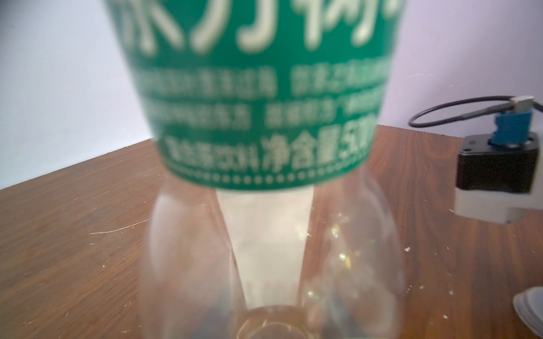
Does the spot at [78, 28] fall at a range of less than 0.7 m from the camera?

Yes.

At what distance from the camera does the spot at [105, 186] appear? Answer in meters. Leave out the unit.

0.307

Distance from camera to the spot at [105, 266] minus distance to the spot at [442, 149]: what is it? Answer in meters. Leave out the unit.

-0.177

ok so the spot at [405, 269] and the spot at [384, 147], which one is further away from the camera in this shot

spot at [384, 147]

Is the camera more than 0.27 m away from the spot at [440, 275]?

No.

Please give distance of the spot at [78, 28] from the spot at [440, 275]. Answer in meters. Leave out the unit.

0.642

